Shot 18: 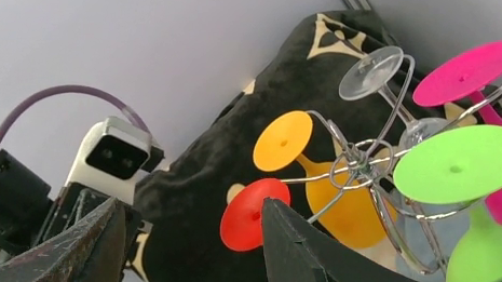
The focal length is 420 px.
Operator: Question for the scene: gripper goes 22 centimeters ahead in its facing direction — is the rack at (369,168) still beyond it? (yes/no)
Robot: no
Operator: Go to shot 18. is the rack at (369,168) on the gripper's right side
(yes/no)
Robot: yes
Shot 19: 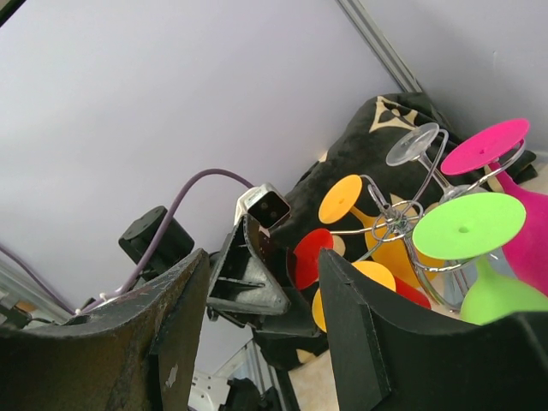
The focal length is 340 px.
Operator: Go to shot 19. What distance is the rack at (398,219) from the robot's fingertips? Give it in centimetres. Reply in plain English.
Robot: The Euclidean distance from the gripper fingertips to the rack at (398,219) is 22.9 centimeters.
